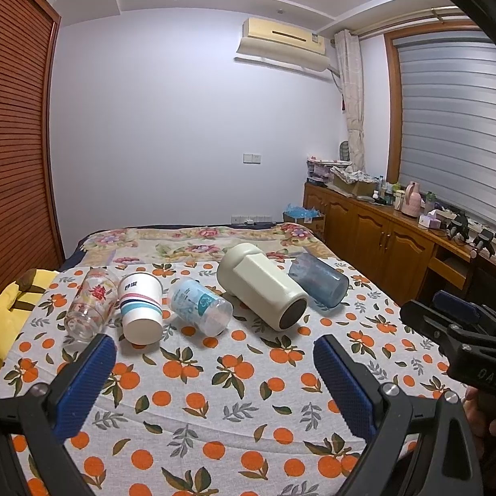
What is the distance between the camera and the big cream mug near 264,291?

329 mm.

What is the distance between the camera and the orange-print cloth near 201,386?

253 mm.

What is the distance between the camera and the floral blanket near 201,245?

1302 mm.

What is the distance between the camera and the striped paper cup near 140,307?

292 mm.

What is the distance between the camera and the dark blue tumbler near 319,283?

388 mm.

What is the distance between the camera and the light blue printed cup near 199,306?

313 mm.

